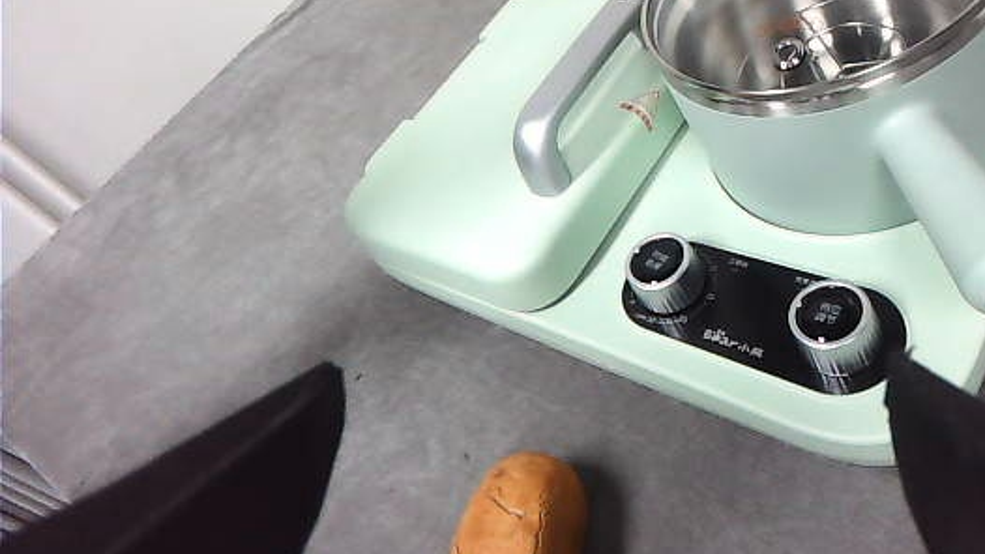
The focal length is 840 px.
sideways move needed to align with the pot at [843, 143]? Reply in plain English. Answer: Looks like 90 millimeters right.
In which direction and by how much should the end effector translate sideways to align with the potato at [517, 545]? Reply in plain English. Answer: Something like 41 millimeters left.
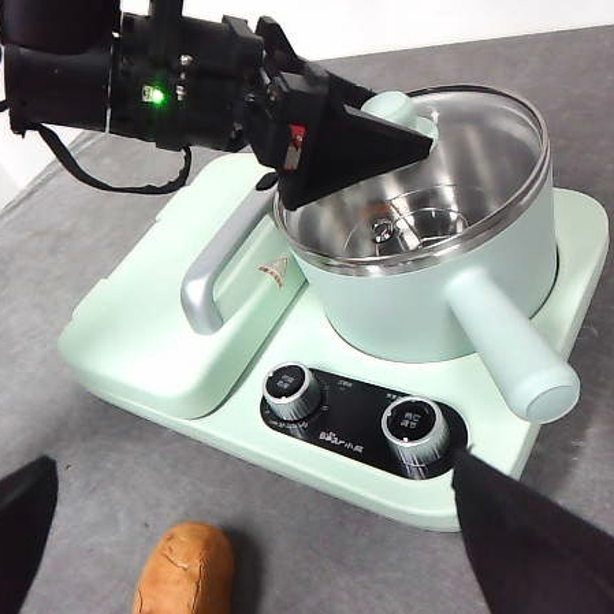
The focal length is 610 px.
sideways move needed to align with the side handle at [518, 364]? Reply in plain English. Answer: Looks like 117 millimeters right.
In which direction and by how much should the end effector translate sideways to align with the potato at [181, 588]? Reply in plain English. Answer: Something like 42 millimeters left.
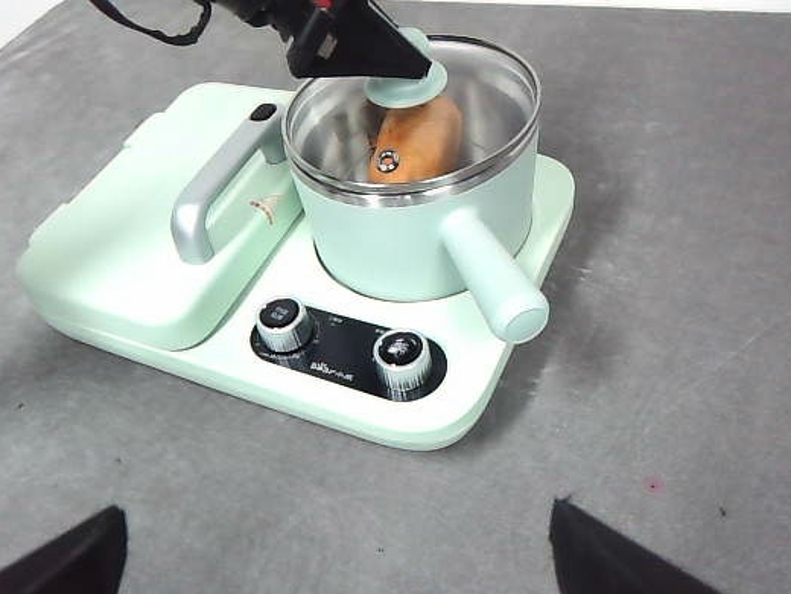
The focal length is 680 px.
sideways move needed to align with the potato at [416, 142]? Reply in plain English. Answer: Looks like 47 millimeters right.
